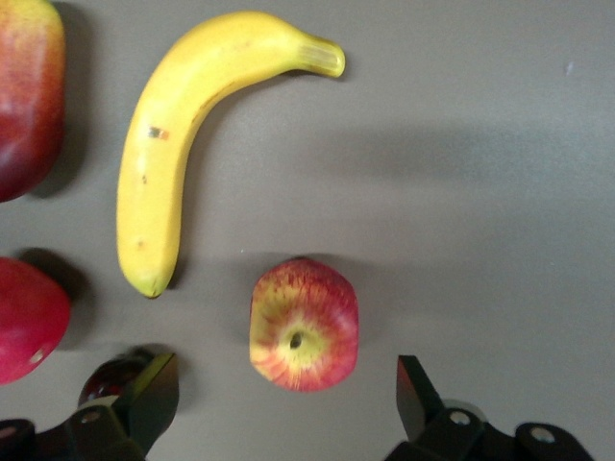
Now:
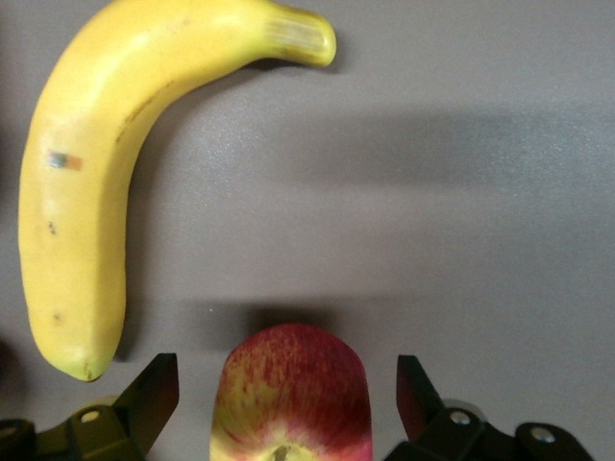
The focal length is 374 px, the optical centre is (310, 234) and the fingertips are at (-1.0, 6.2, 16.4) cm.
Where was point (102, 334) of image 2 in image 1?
[168, 260]
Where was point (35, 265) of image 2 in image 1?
[128, 206]
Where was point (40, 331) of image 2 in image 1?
[126, 255]
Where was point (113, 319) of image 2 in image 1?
[175, 251]
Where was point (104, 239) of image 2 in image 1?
[176, 190]
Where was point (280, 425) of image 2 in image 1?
[299, 312]
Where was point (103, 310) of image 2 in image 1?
[170, 242]
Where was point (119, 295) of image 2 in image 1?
[178, 234]
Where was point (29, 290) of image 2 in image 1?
[122, 223]
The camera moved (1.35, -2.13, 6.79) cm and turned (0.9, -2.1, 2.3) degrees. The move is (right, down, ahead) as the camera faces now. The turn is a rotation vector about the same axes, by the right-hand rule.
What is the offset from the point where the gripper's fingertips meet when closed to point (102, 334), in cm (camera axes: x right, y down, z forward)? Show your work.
Same point in image 1: (168, 260)
Lens distortion: small
Without the rotation = (168, 260) rotated by (-0.9, 2.1, -2.3) degrees = (185, 271)
Parallax in x = 185 - 102 = 83 px
Pixels from centre = 185 - 310 = -125 px
Depth = (focal length * move right - pixels from centre * move ahead) / parallax = (374 * 1.35 - (-125) * 6.79) / 83 = (504.9 - (-848.75)) / 83 = 1353.65 / 83 = 16.3 cm
Right of the camera = (x - centre x) * depth / focal length = (102 - 310) * 16.3 / 374 = -9.1 cm
Down from the camera = (y - centre y) * depth / focal length = (334 - 234) * 16.3 / 374 = 4.4 cm
Offset = (right, down, depth) - fingertips = (-9.1, 4.4, 16.3) - (-1.0, 6.2, 16.4) = (-8.1, -1.8, -0.1) cm
If I closed now, would that point be between the fingertips? no
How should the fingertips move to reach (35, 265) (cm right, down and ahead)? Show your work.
Same point in image 1: (128, 206)
Lens distortion: small
Without the rotation = (128, 206) rotated by (-0.9, 2.1, -2.3) degrees = (144, 219)
Parallax in x = 144 - 35 = 109 px
Pixels from centre = 144 - 310 = -166 px
Depth = (focal length * move right - pixels from centre * move ahead) / parallax = (374 * 1.35 - (-166) * 6.79) / 109 = (504.9 - (-1127.14)) / 109 = 1632.04 / 109 = 15.0 cm
Right of the camera ~ -11.2 cm
Down from the camera ~ 1.3 cm
Offset = (right, down, depth) - fingertips = (-11.2, 1.3, 15.0) - (-1.0, 6.2, 16.4) = (-10.2, -4.9, -1.4) cm
If I closed now, would that point be between the fingertips? no
